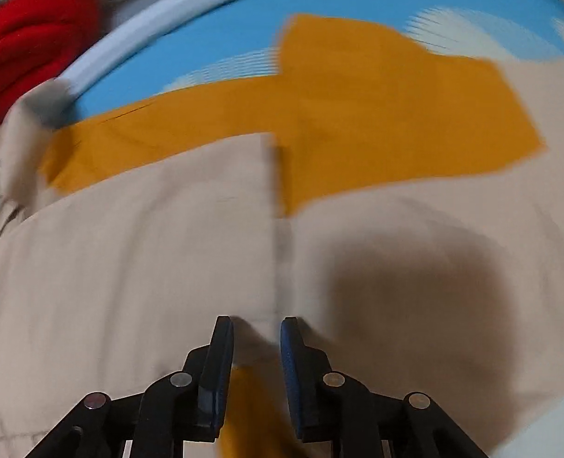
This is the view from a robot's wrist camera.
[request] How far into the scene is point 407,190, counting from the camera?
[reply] 12.6 cm.
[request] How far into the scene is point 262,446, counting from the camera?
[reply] 8.7 cm.
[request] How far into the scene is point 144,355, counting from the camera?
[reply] 11.9 cm.
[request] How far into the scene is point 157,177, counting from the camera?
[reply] 15.0 cm.
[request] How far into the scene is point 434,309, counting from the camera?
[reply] 10.2 cm.
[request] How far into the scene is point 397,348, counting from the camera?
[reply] 10.0 cm.
